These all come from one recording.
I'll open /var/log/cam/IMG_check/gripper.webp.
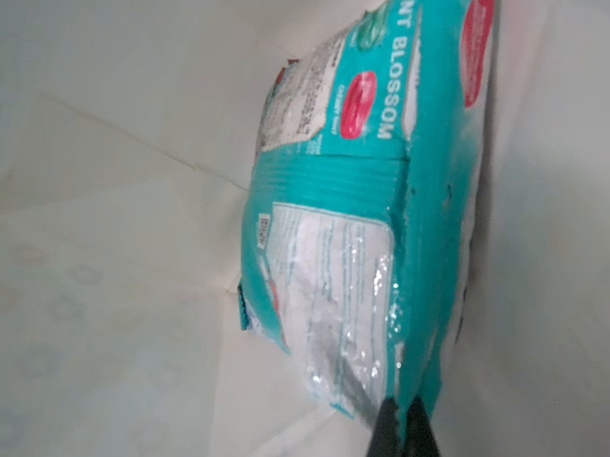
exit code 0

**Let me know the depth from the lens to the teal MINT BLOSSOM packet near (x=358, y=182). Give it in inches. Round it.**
about 4in

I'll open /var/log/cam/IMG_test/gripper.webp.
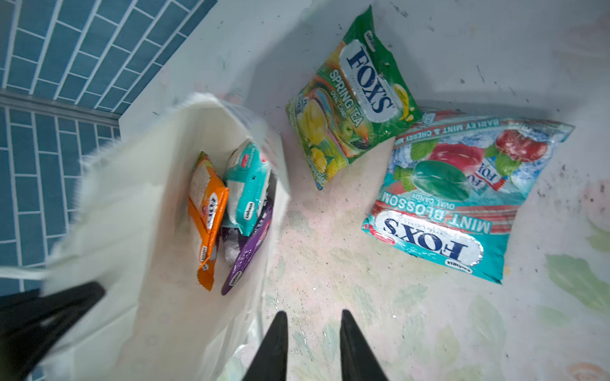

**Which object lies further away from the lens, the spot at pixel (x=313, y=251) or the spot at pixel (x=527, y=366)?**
the spot at pixel (x=313, y=251)

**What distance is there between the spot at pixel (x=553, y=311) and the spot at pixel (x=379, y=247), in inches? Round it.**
about 6in

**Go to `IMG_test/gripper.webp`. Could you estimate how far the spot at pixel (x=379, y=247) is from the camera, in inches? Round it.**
about 11in

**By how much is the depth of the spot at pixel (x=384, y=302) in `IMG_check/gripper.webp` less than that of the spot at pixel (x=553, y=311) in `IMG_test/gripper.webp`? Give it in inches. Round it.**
4in

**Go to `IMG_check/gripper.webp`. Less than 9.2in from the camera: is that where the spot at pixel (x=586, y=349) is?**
yes

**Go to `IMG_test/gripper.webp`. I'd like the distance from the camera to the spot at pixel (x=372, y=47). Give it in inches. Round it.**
about 9in

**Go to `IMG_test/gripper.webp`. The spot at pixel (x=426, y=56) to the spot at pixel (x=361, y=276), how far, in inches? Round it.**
about 10in

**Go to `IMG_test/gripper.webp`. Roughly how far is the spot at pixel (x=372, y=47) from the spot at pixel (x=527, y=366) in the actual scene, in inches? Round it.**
about 13in

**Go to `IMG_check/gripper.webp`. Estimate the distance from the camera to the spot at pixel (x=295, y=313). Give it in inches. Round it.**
about 5in

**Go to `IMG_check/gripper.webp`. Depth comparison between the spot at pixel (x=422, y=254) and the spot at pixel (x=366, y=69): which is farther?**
the spot at pixel (x=366, y=69)

